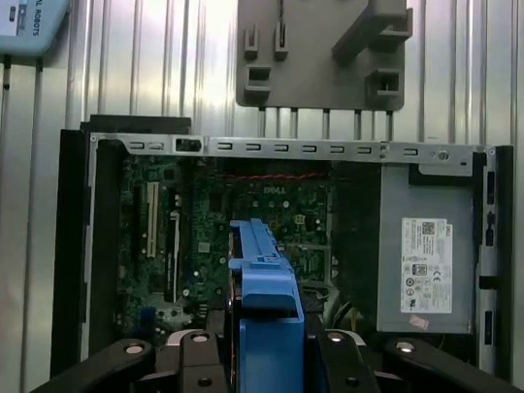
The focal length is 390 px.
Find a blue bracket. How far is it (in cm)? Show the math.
Location: (273, 324)
Endpoints: (241, 309), (299, 304)
Apparent size = √((299 − 241)² + (309 − 304)²) = 58 px
Real size ≈ 2.0 cm
Depth = focal length × real size / apparent size = 390 × 2.0 / 58 = 13.4 cm
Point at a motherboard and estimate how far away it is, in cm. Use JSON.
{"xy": [180, 203], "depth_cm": 39.4}
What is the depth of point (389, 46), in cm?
46.3
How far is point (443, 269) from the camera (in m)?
0.32
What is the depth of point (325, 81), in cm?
47.4
